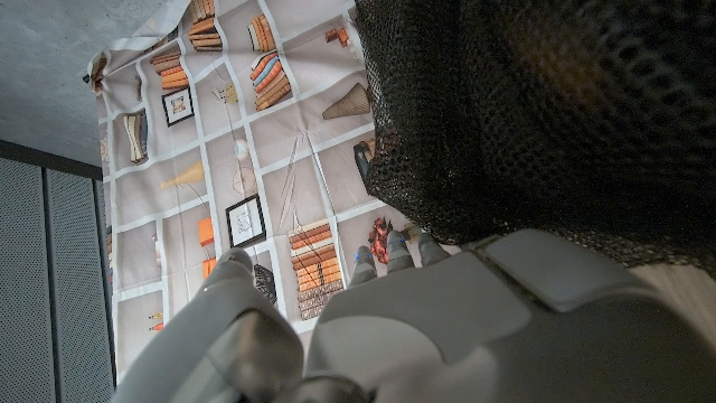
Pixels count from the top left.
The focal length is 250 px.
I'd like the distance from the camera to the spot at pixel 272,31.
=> 0.722 metres.
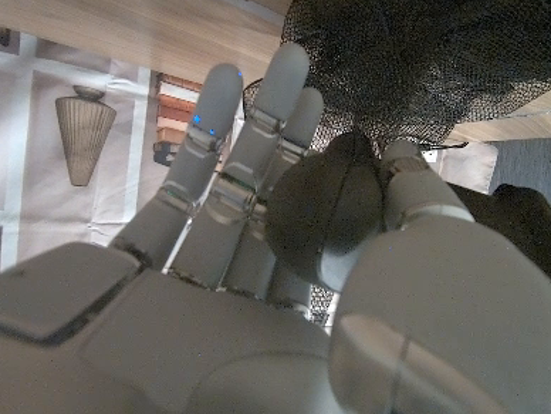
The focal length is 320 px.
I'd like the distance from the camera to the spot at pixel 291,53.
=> 0.121 metres.
